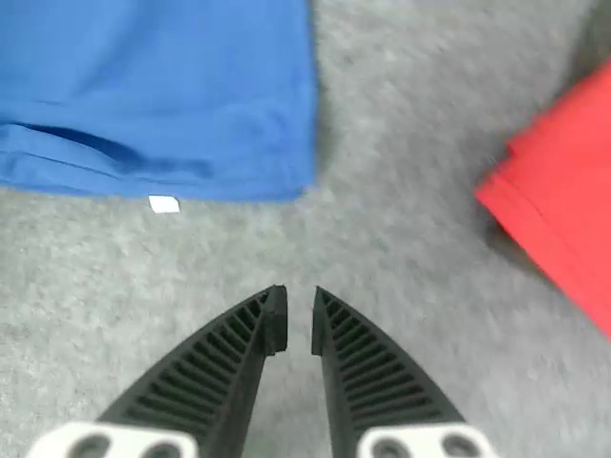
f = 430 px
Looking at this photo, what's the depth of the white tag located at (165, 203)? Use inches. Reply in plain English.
The white tag located at (165, 203) is at a depth of 9.6 in.
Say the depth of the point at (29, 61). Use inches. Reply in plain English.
The camera is separated from the point at (29, 61) by 9.1 in.
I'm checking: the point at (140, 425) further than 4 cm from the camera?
yes
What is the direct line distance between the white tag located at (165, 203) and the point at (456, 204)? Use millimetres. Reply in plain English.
From the white tag located at (165, 203) to the point at (456, 204) it is 169 mm.
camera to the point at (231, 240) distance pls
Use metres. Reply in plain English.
The distance between the lens and the point at (231, 240) is 0.249 m.
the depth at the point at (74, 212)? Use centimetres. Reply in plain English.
The point at (74, 212) has a depth from the camera of 24.2 cm.
